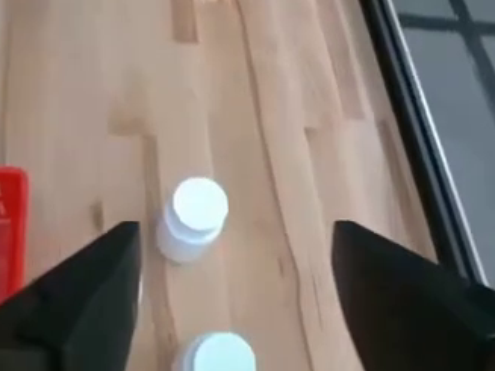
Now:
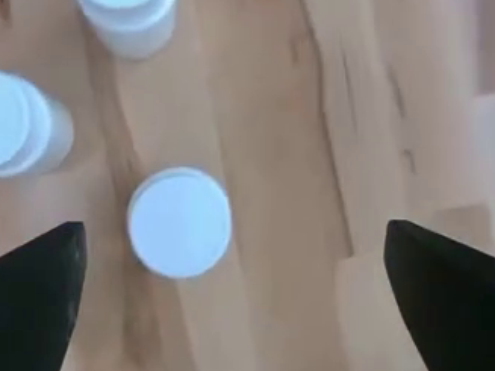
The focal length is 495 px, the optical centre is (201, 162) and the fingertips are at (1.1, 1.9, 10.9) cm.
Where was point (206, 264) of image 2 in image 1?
out of view
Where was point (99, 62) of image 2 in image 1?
[154, 262]
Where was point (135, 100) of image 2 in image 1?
[177, 290]
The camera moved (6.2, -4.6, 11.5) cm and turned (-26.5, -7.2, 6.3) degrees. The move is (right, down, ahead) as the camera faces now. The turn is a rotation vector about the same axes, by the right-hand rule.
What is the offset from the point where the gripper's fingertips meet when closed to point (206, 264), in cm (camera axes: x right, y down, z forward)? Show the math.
Same point in image 1: out of view, so can't triangulate
Depth ≈ 17.2 cm
Right of the camera = (x - centre x) · depth / focal length = (206 - 201) · 17.2 / 495 = 0.2 cm
Down from the camera = (y - centre y) · depth / focal length = (264 - 162) · 17.2 / 495 = 3.5 cm
Offset = (right, down, depth) - fingertips = (0.2, 3.5, 17.2) - (1.1, 1.9, 10.9) = (-0.9, 1.6, 6.3) cm
Would the fingertips close on that exact spot? no
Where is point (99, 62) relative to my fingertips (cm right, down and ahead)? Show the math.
Same point in image 1: (154, 262)
Lens distortion: small
Without the rotation = (154, 262) rotated by (26.5, 7.2, -6.3) degrees = (216, 30)
Disparity in x = 216 - 99 = 117 px
Pixels from centre = 216 - 201 = 15 px
Depth = (focal length · move right - pixels from centre · move ahead) / disparity = (495 · 6.2 - 15 · 11.5) / 117 = (3069 - 172.5) / 117 = 2896.5 / 117 = 24.8 cm
Right of the camera = (x - centre x) · depth / focal length = (99 - 201) · 24.8 / 495 = -5.1 cm
Down from the camera = (y - centre y) · depth / focal length = (62 - 162) · 24.8 / 495 = -5.0 cm
Offset = (right, down, depth) - fingertips = (-5.1, -5.0, 24.8) - (1.1, 1.9, 10.9) = (-6.2, -6.9, 13.9) cm
Would the fingertips close on that exact spot? no
